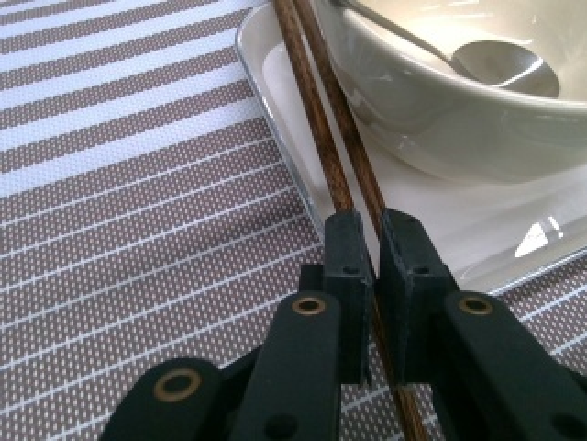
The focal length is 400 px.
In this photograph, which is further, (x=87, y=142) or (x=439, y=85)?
(x=87, y=142)

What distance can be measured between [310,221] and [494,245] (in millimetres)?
65

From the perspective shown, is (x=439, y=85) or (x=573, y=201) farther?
(x=573, y=201)

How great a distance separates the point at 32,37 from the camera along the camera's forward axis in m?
0.198

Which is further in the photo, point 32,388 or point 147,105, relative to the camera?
point 147,105

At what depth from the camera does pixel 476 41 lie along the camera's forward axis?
15.3 centimetres

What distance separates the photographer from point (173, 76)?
18.1 centimetres

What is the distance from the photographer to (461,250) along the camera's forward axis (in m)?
0.134

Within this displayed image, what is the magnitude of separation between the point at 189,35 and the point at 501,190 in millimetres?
157

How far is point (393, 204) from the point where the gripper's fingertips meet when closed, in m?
0.037

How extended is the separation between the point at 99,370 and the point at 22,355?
2.5 centimetres

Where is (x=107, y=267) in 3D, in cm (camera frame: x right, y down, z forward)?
(-6.3, 1.6, 14.1)

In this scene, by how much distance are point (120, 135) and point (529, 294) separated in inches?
6.51

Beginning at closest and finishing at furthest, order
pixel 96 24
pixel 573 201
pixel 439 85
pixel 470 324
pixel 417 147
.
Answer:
1. pixel 470 324
2. pixel 439 85
3. pixel 417 147
4. pixel 573 201
5. pixel 96 24

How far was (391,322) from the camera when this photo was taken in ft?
0.272

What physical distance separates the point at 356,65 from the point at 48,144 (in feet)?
0.430

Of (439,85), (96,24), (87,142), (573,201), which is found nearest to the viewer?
(439,85)

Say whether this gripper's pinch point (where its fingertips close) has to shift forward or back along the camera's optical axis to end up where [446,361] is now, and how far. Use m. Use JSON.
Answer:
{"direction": "back", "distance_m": 0.044}

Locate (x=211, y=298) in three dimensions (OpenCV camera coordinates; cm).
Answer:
(-2.6, 2.5, 13.3)

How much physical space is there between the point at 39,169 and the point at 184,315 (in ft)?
0.281

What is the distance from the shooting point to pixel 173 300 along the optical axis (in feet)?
0.438

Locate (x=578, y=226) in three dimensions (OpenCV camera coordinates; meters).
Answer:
(0.103, 0.002, 0.134)

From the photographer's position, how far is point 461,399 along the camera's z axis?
0.205 feet

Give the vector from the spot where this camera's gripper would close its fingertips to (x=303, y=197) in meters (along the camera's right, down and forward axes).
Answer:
(-0.016, -0.016, 0.032)

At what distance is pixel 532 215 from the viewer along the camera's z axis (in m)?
0.137

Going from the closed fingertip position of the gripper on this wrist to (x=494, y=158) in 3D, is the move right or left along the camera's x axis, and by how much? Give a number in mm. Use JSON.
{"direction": "right", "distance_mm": 34}

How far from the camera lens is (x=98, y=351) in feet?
0.419
